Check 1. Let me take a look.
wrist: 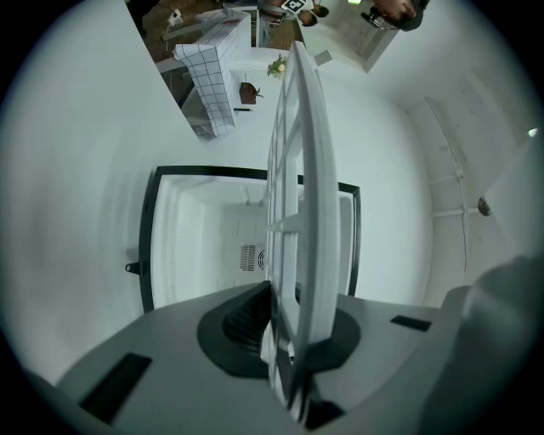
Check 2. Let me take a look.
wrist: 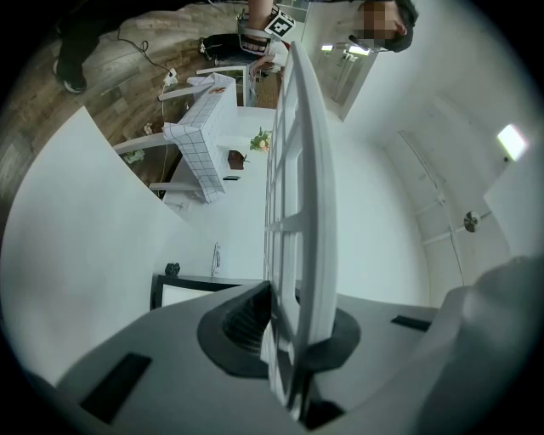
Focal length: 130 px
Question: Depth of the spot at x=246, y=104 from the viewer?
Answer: 1.727 m

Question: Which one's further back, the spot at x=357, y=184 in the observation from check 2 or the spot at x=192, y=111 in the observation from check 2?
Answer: the spot at x=357, y=184 in the observation from check 2

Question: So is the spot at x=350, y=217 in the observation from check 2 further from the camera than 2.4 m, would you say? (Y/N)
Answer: N

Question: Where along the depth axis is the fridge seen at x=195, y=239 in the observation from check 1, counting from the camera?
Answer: 0.377 m

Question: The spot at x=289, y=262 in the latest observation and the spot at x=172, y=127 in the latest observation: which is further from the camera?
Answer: the spot at x=172, y=127 in the latest observation

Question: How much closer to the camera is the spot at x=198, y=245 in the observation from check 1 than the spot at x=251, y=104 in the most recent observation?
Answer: 1.418 m

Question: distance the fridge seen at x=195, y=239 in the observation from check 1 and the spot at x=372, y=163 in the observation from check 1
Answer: 1.190 m

